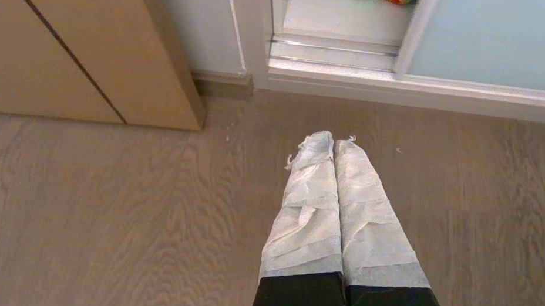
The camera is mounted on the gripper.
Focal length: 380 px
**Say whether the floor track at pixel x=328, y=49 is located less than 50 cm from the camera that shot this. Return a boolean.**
false

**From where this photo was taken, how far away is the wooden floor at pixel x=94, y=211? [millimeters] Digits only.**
777

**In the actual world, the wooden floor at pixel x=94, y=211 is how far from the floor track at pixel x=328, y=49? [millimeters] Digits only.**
595

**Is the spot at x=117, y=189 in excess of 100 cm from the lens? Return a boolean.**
false

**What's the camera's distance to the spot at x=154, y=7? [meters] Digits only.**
0.523

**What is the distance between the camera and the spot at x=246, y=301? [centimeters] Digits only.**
69.1

